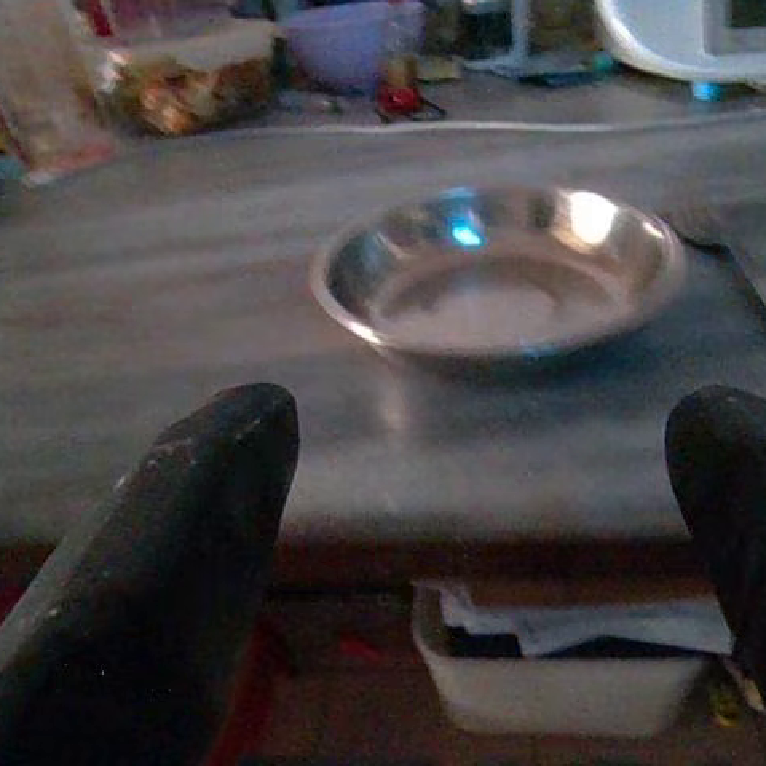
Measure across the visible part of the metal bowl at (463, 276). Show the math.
Actual size ≈ 14.8 cm
Opposite edges: (311, 276), (683, 276)
Size in the image = 683 − 311 = 372 px
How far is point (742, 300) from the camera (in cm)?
26.6
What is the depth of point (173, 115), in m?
0.558
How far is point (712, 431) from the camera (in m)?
0.088
